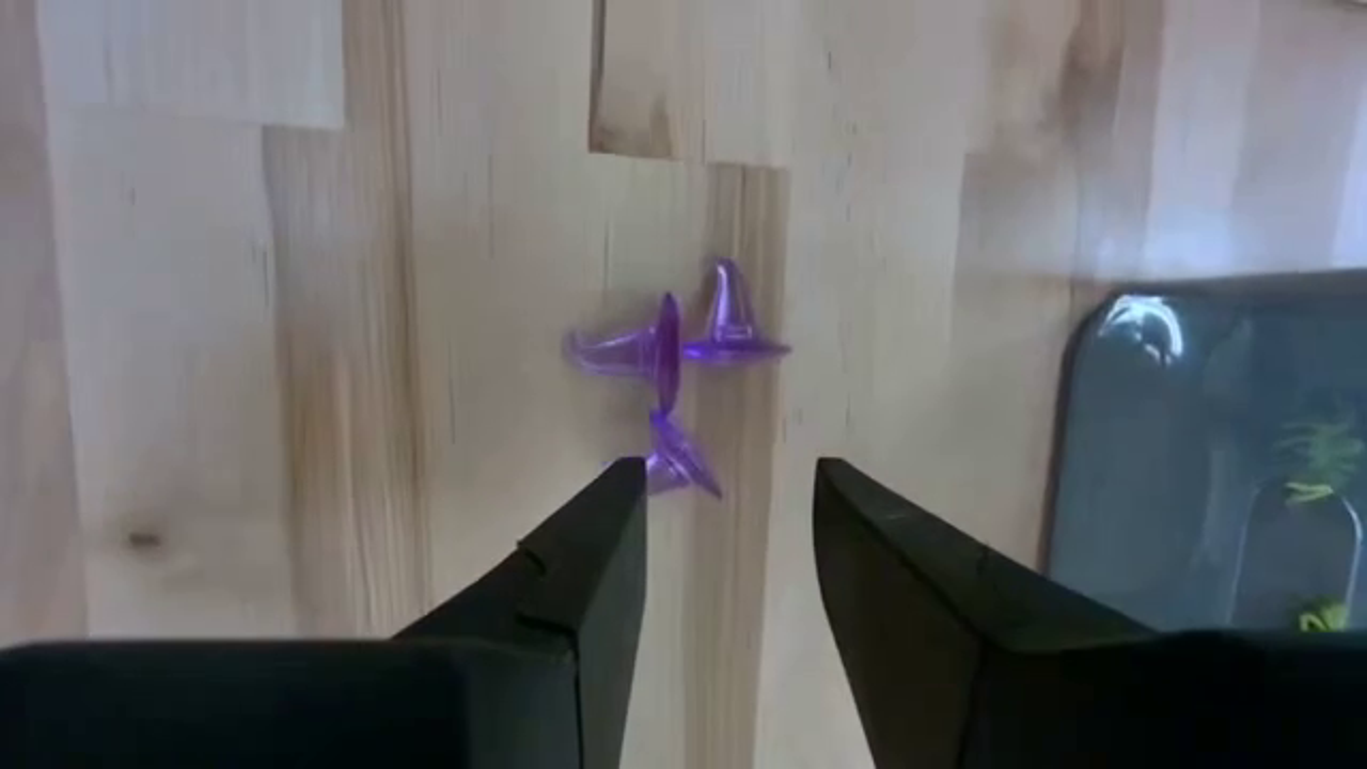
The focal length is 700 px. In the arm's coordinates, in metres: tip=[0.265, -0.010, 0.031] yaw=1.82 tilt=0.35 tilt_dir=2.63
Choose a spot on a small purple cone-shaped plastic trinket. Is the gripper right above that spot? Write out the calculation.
Small purple cone-shaped plastic trinket: at (733, 344)
Going straight down, the gripper lands at: (681, 444)
Error right in the image ≈ 0.011 m
Error up in the image ≈ 0.021 m
Image right, in the arm's axes = (cos(yaw), sin(yaw)) = (cos(1.82), sin(1.82)) = (-0.247, 0.969)
Image up, in the arm's axes = (-sin(yaw), cos(yaw)) = (-0.969, -0.247)
Move = error right * image right + error up * image up = 0.011 * (-0.247, 0.969) + 0.021 * (-0.969, -0.247) = (-0.023, 0.005) m
Goal = tip + move = (0.265, -0.010) + (-0.023, 0.005) = (0.242, -0.005) m
Distance to move = sqrt((-0.023)^2 + 0.005^2) = 0.024 m
Lined up (within 0.02 m)? 0.024 >= 0.02, so no
